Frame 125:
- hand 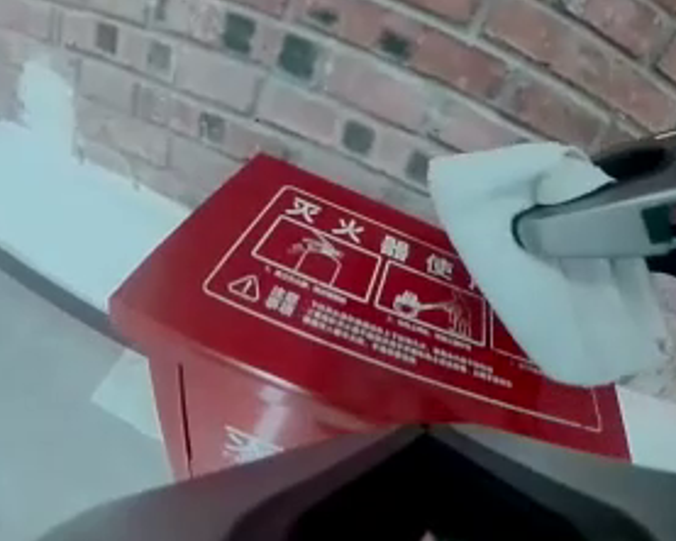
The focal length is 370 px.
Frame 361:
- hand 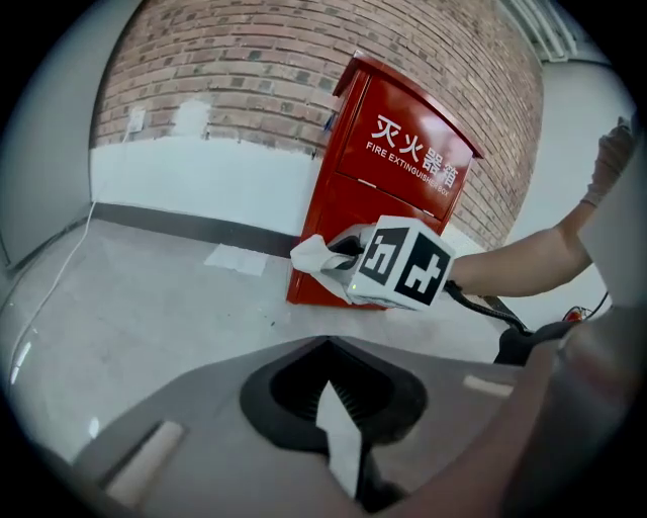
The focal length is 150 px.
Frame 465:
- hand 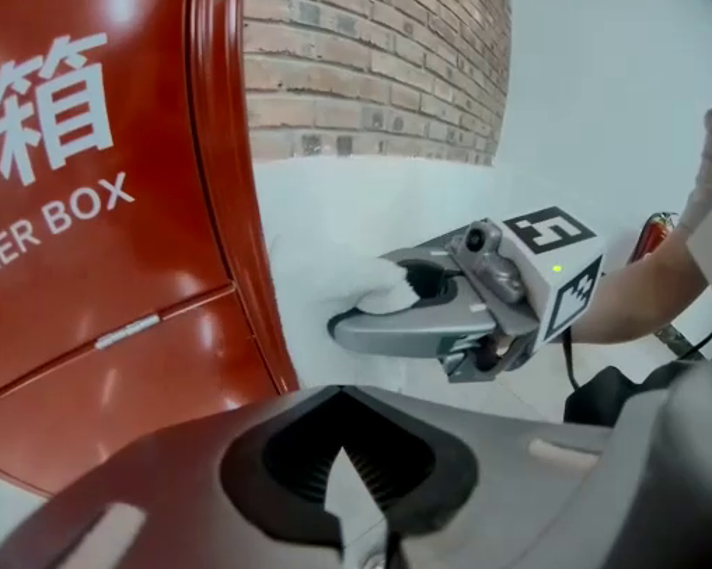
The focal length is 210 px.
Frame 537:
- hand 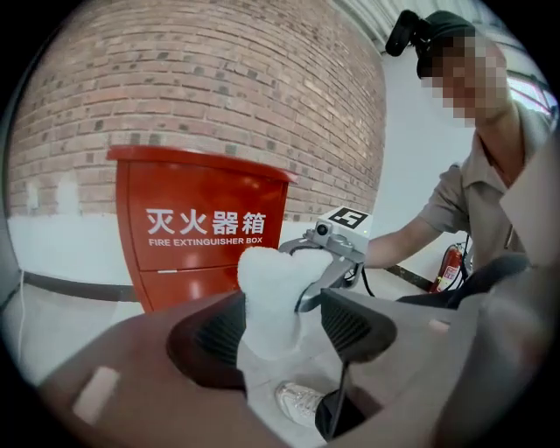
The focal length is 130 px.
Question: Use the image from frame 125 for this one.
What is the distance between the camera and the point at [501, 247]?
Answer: 7 inches

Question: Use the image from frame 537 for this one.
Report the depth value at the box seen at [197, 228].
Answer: 8 inches

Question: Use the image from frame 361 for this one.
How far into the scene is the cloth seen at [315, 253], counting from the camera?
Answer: 10 inches

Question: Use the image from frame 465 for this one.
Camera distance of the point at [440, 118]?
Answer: 20 inches

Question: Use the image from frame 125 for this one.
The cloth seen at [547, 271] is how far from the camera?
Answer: 7 inches

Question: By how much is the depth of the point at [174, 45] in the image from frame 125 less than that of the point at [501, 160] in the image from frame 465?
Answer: 20 inches

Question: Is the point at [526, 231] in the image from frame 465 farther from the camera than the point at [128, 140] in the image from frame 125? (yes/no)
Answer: no

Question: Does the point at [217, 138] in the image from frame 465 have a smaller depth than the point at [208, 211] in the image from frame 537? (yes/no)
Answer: yes

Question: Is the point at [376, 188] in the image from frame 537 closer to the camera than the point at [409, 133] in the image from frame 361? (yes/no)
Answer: no

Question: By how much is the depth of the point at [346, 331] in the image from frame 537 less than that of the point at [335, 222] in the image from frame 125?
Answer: 9 inches

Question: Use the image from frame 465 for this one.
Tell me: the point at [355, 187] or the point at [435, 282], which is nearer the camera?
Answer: the point at [435, 282]

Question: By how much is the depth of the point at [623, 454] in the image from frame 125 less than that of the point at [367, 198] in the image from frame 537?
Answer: 34 inches

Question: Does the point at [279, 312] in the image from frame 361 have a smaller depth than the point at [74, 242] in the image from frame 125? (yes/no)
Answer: yes

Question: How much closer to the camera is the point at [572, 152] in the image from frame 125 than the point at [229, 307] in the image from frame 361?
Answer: 6 inches

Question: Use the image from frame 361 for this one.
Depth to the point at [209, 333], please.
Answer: 9 inches

